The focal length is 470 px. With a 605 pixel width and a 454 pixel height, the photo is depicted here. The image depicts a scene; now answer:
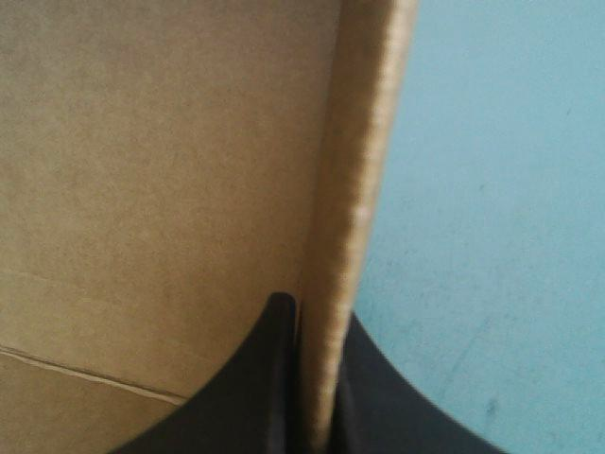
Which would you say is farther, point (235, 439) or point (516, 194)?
point (516, 194)

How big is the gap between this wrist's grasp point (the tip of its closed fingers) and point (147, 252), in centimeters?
8.9

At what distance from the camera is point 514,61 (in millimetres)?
356

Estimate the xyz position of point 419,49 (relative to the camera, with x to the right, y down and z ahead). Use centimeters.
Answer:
(9.0, -11.9, 36.1)

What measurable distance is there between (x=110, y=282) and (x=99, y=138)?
0.188ft

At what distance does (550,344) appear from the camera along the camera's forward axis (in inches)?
12.09

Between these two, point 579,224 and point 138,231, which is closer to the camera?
point 138,231

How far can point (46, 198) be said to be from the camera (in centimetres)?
18.4

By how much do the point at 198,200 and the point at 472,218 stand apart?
8.57 inches

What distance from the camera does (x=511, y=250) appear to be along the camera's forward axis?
322 mm

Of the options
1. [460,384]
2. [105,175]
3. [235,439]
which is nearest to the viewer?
[235,439]

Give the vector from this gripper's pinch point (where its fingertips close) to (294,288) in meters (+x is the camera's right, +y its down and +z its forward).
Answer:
(-0.004, -0.001, 0.052)

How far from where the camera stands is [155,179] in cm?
18.0

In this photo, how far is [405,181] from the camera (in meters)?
0.336

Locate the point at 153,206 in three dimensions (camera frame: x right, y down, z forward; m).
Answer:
(-0.058, 0.001, 0.182)

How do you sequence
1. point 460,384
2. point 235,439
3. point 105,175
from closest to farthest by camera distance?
point 235,439 → point 105,175 → point 460,384

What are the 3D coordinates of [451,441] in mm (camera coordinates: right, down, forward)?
(20, 31, 62)

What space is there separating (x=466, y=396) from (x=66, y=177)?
26.6 cm

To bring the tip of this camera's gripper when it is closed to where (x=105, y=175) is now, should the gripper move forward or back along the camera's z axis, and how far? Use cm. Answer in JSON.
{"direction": "forward", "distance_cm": 5.9}

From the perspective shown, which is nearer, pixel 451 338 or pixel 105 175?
pixel 105 175

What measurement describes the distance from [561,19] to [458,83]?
9.9cm

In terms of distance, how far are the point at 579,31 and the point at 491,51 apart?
7.1cm

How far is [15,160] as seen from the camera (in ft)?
0.596

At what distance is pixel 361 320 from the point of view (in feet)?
1.032

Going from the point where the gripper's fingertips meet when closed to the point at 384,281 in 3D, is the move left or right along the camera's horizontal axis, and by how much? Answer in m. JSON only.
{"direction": "right", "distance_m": 0.055}

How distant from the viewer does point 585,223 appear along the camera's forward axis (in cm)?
32.5
